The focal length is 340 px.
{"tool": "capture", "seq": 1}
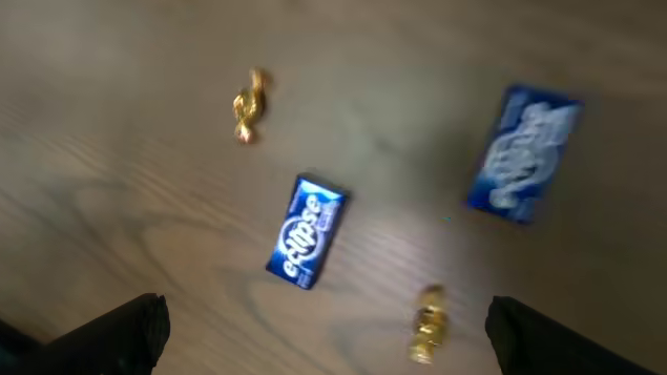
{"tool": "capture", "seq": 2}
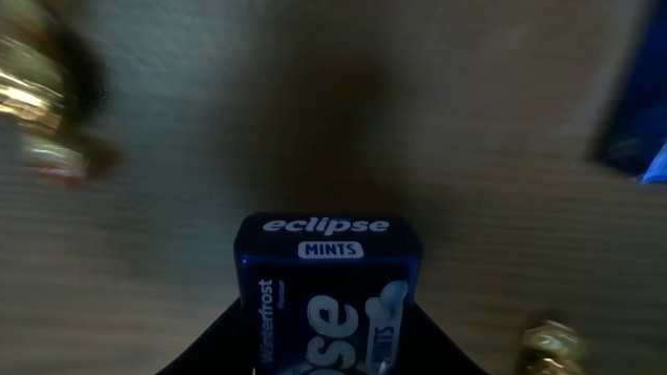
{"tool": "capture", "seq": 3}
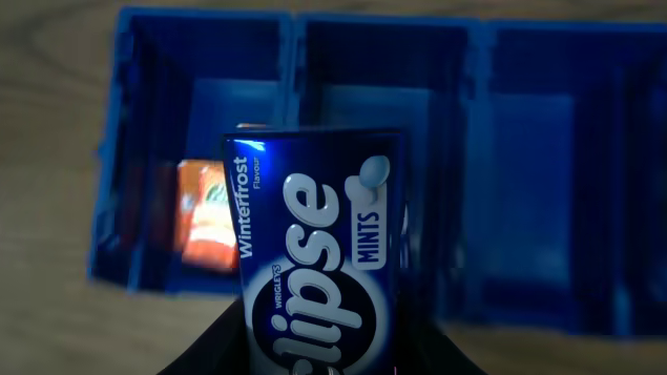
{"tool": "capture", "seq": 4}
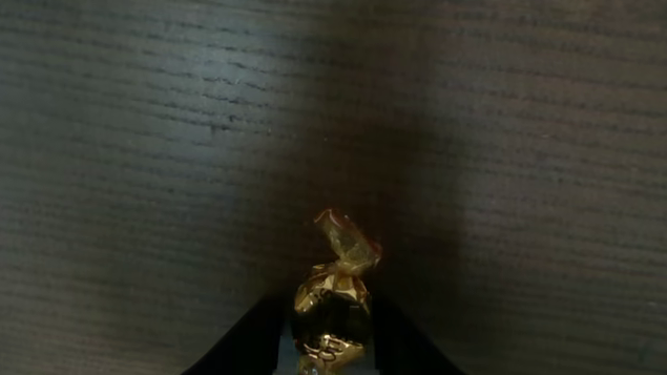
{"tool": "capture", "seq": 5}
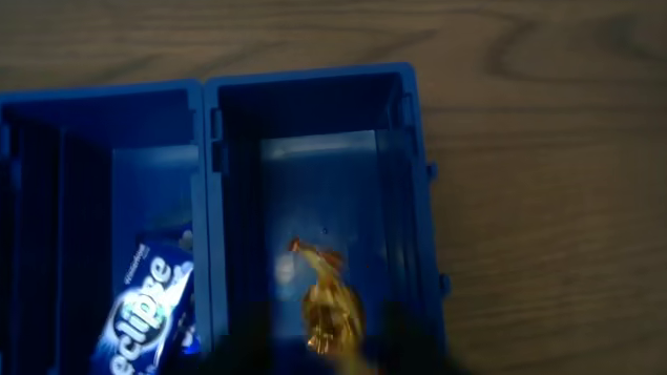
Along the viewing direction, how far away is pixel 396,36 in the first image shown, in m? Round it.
Roughly 0.28m.

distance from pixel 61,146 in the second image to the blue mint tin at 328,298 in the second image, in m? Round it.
Roughly 0.08m.

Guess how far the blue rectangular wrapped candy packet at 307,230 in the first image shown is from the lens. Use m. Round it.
Roughly 0.29m.

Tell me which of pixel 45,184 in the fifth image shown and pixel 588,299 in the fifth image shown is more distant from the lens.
Pixel 588,299 in the fifth image shown.

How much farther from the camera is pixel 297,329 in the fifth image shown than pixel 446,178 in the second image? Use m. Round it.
0.13m.

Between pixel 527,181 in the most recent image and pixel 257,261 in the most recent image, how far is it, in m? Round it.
Roughly 0.20m.

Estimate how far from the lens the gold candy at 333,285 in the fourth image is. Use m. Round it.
Roughly 0.08m.

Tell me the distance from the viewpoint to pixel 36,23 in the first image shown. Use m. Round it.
Roughly 0.40m.

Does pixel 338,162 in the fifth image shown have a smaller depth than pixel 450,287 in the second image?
No.

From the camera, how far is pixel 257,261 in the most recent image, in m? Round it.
Roughly 0.21m.

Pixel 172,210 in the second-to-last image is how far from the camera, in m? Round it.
Roughly 0.09m.

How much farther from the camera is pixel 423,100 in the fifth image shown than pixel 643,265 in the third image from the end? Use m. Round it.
0.06m.

